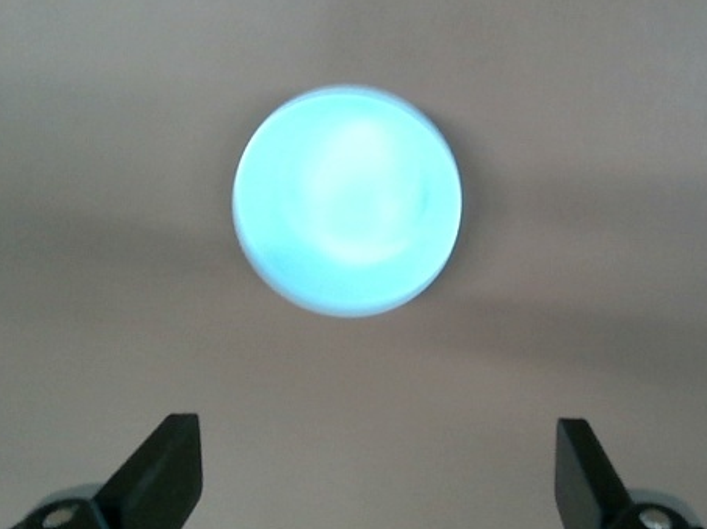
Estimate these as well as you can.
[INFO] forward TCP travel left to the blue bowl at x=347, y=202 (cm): 18.7
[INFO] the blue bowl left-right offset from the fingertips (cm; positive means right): -3.1
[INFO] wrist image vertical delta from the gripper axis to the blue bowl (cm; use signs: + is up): +4.4
